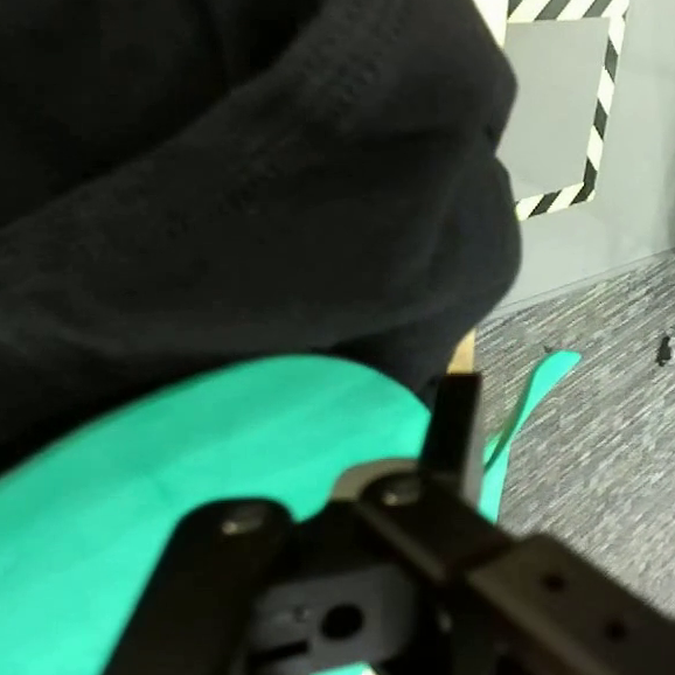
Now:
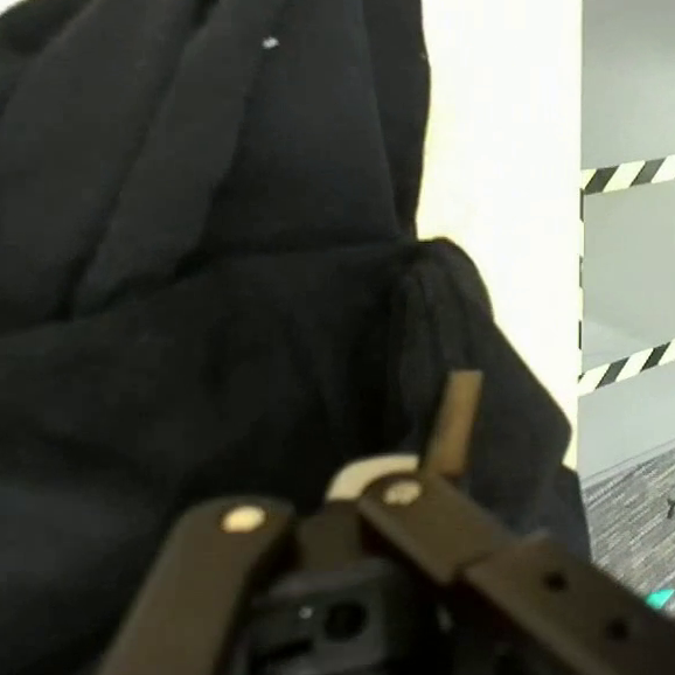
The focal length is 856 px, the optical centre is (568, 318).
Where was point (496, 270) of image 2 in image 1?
out of view
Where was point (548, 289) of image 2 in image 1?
hidden
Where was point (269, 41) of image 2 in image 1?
out of view
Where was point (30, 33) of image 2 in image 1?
out of view
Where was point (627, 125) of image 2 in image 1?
out of view
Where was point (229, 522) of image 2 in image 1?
on the gripper
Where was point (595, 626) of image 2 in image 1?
on the gripper
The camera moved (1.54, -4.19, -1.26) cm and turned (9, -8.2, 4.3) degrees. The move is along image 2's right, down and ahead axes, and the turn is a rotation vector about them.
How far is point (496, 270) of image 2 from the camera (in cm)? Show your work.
Match in image 1: out of view, so can't triangulate
Depth ≈ 32.1 cm
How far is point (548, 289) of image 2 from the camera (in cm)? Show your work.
Match in image 1: hidden, so can't triangulate
Depth ≈ 34.1 cm
